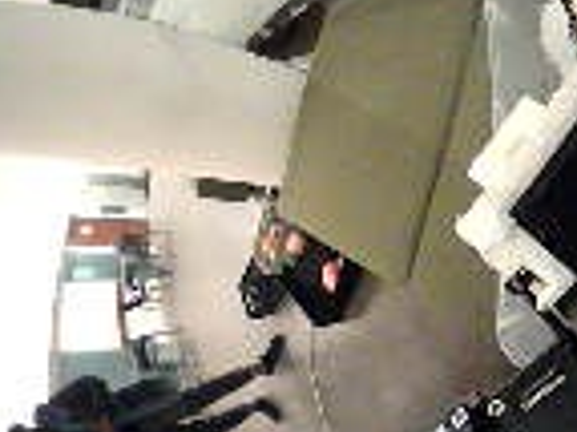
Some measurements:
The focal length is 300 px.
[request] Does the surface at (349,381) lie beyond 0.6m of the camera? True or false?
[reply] True.
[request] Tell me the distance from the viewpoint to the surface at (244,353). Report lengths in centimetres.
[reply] 245.1cm.
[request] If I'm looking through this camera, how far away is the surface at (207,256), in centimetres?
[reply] 337.5cm.
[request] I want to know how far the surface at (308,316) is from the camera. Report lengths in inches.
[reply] 55.1in.
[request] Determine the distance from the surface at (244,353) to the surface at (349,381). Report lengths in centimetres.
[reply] 133.2cm.
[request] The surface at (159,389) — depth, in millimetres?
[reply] 1750mm.
